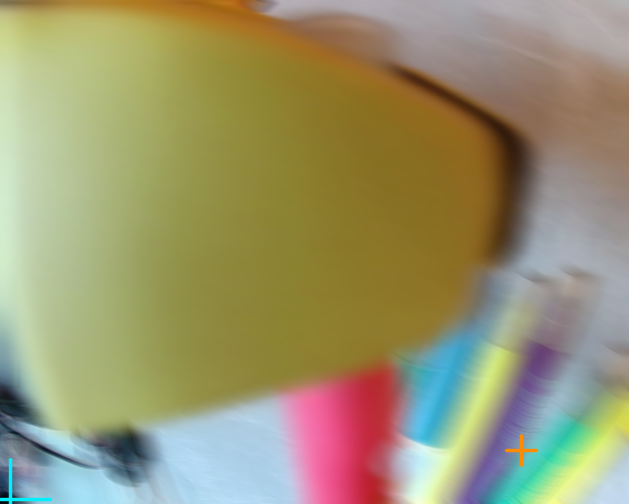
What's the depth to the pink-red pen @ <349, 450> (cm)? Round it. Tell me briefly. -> Somewhere near 5 centimetres.
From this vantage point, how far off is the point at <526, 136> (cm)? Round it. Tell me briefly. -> That's 22 centimetres.
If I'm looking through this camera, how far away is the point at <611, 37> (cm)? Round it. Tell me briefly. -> Looks like 20 centimetres.
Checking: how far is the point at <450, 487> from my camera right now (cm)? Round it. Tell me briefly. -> 17 centimetres from the camera.
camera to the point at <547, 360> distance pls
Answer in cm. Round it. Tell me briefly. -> That's 17 centimetres.
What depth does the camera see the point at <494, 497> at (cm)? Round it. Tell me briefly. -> It's roughly 16 centimetres from the lens.
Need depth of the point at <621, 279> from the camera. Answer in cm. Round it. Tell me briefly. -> Depth: 16 centimetres.
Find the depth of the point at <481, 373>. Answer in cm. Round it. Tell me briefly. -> It's about 18 centimetres away.
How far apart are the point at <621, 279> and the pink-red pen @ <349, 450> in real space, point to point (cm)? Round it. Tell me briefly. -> Around 19 centimetres.
